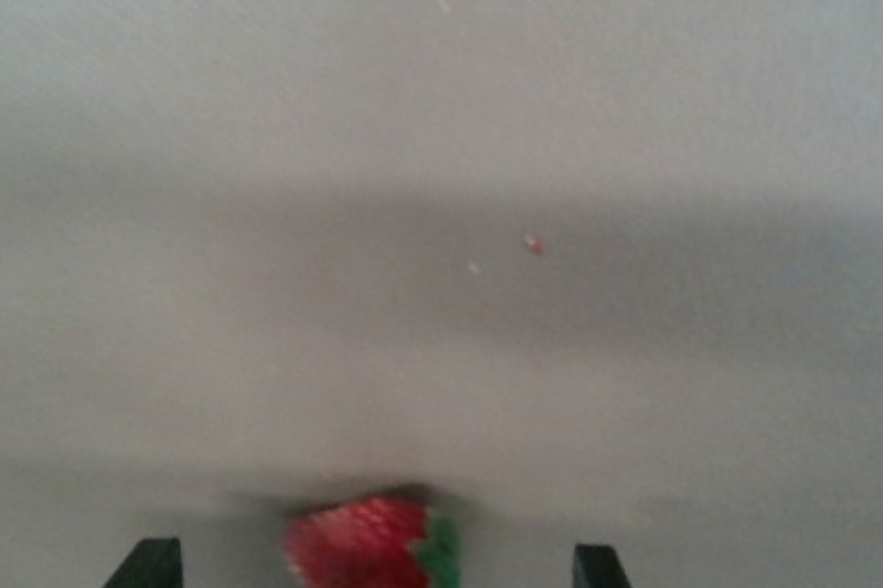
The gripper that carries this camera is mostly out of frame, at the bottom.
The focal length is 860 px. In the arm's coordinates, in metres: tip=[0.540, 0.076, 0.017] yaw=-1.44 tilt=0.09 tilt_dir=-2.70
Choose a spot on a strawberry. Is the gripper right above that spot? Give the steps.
Strawberry: pixel (373, 560)
Going straight down, the gripper lands at: (383, 569)
Error right in the picture ~ -0.002 m
Error up in the picture ~ 0.001 m
Picture right, in the arm's axes = (cos(yaw), sin(yaw)) = (cos(-1.44), sin(-1.44)) = (0.130, -0.991)
Picture up, in the arm's axes = (-sin(yaw), cos(yaw)) = (0.991, 0.130)
Move = error right * picture right + error up * picture up = -0.002 * (0.130, -0.991) + 0.001 * (0.991, 0.130) = (0.001, 0.002) m
Target = tip + move = (0.540, 0.076) + (0.001, 0.002) = (0.541, 0.078) m
Length of the move = sqrt(0.001**2 + 0.002**2) = 0.002 m
Lined up (within 0.02 m)? 0.002 < 0.02, so yes
